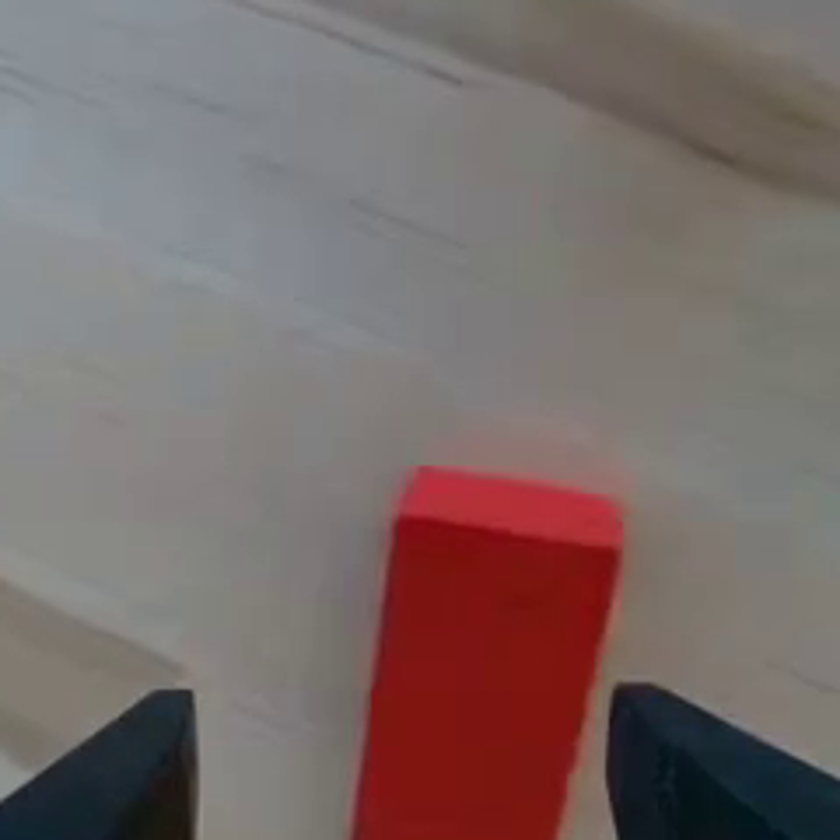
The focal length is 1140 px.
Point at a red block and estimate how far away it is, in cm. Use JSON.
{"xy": [477, 750], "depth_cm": 13.1}
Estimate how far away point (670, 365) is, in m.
0.123
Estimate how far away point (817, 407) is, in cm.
12.0
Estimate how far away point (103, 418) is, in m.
0.144
